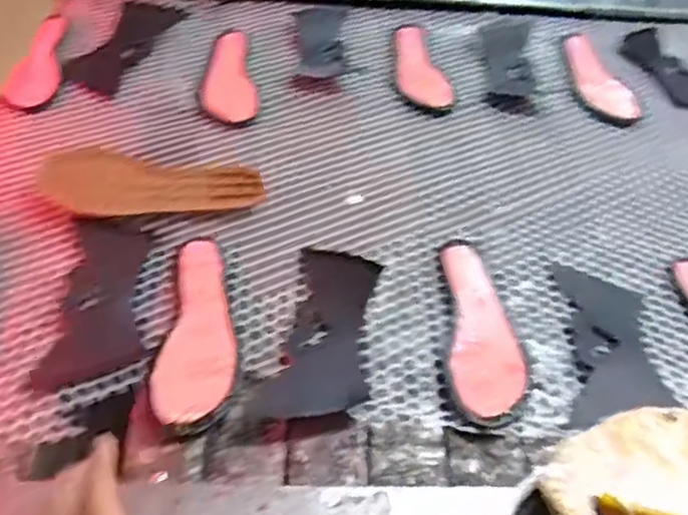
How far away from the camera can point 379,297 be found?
71.5cm

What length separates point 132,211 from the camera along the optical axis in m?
0.76

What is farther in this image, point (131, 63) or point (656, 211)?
point (131, 63)

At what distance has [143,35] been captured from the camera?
3.327 feet

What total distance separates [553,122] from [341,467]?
0.59m

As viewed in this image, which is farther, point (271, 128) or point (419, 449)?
point (271, 128)

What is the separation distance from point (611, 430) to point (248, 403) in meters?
0.30

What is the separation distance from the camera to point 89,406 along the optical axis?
605mm

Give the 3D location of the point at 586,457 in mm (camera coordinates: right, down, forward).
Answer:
(168, 138, 503)

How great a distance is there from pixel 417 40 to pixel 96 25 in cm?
45.7

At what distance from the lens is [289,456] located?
1.948 feet

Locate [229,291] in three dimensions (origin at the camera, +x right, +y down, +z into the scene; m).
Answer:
(-0.112, 0.033, 0.709)

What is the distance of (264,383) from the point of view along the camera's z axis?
645 millimetres

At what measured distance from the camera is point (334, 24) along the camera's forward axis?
1120 millimetres

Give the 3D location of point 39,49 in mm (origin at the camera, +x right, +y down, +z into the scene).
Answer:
(-405, -277, 967)

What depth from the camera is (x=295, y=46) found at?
3.390ft

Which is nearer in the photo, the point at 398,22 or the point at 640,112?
the point at 640,112

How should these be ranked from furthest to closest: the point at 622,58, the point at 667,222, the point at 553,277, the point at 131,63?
the point at 622,58, the point at 131,63, the point at 667,222, the point at 553,277

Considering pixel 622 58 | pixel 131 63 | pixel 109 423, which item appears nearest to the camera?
pixel 109 423

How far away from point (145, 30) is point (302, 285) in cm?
51.3

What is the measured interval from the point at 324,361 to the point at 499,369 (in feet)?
0.51

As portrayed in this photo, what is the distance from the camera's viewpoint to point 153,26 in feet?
3.40

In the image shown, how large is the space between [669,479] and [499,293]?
27.5cm
